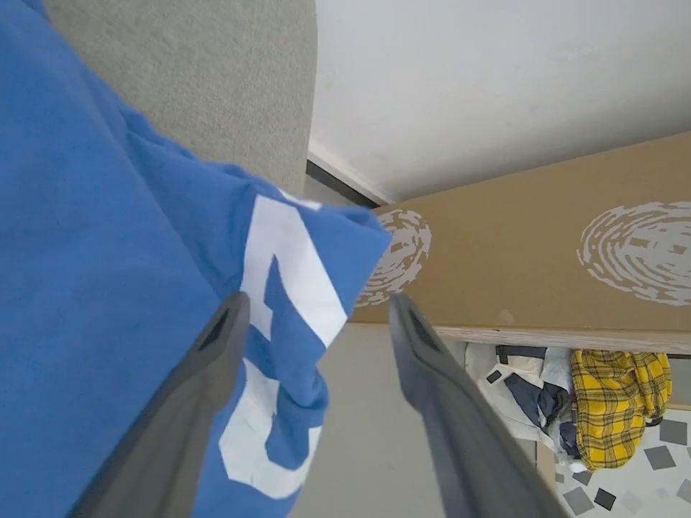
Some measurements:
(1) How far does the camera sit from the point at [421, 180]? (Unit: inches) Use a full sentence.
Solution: The picture puts the point at [421, 180] at a depth of 28.4 in.
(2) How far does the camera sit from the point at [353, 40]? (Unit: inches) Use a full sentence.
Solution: The picture puts the point at [353, 40] at a depth of 17.1 in.
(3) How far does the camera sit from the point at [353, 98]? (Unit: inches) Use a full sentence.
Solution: The picture puts the point at [353, 98] at a depth of 20.8 in.
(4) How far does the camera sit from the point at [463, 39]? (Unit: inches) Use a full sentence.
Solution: The picture puts the point at [463, 39] at a depth of 16.5 in.
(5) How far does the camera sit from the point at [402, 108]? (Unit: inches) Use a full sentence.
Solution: The picture puts the point at [402, 108] at a depth of 21.3 in.
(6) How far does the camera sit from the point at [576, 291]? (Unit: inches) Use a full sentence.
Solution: The picture puts the point at [576, 291] at a depth of 17.1 in.
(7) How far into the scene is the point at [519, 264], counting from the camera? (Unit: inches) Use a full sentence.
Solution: The point at [519, 264] sits 19.1 in from the camera.
